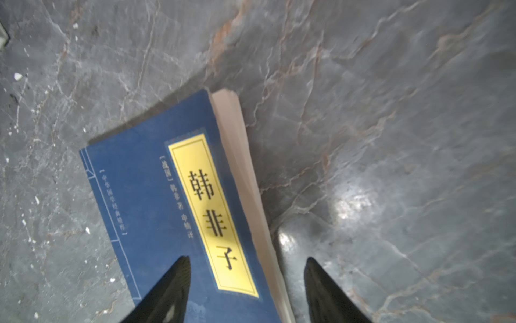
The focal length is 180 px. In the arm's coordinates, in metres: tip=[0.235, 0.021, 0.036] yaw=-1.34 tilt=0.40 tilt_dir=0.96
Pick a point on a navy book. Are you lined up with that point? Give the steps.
Navy book: at (156, 196)
Spot straight below the gripper: (246, 259)
Gap right in the picture ≈ -0.062 m
Gap up in the picture ≈ 0.027 m
Picture right, in the arm's axes = (cos(yaw), sin(yaw)) = (cos(-1.34), sin(-1.34)) = (0.229, -0.973)
Picture up, in the arm's axes = (-sin(yaw), cos(yaw)) = (0.973, 0.229)
Move = gap right × picture right + gap up × picture up = -0.062 × (0.229, -0.973) + 0.027 × (0.973, 0.229) = (0.012, 0.067) m
New position = tip + move = (0.235, 0.021) + (0.012, 0.067) = (0.247, 0.088) m
Distance to move = √(0.012² + 0.067²) = 0.068 m
Lined up (within 0.02 m)? 0.068 ≥ 0.02, so no
